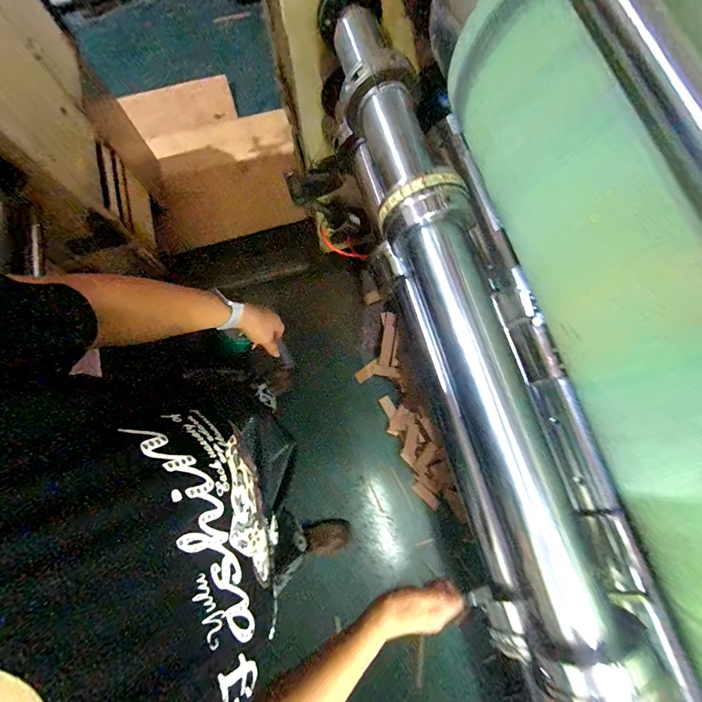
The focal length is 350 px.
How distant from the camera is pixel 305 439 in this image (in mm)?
1397

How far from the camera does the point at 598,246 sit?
1.822 feet

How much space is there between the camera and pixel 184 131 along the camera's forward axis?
5.256ft

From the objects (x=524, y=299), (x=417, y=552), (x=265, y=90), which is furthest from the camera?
(x=265, y=90)

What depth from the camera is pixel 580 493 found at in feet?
1.907

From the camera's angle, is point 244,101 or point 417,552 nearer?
point 417,552

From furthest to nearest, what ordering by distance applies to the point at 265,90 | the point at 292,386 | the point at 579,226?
the point at 265,90
the point at 292,386
the point at 579,226

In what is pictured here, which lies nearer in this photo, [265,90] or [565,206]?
[565,206]

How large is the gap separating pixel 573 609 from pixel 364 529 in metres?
0.962

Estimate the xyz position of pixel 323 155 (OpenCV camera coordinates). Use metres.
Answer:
(-0.074, -0.518, 0.934)

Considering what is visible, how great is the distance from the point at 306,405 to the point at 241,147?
1275 mm

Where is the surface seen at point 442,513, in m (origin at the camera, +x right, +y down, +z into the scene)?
(0.327, 0.585, 1.265)

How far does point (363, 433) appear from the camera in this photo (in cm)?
139.5

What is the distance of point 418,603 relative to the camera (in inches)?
17.52

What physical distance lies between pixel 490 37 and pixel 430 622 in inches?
30.09

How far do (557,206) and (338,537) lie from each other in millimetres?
1193

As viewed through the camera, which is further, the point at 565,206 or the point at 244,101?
the point at 244,101

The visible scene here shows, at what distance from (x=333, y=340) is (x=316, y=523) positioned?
0.687 m

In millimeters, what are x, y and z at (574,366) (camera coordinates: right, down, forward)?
(363, 25, 574)

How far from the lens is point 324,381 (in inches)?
56.56

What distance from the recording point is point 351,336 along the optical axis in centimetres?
142.6

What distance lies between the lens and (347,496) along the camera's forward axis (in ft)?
4.320

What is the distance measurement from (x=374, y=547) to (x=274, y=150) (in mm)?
1794
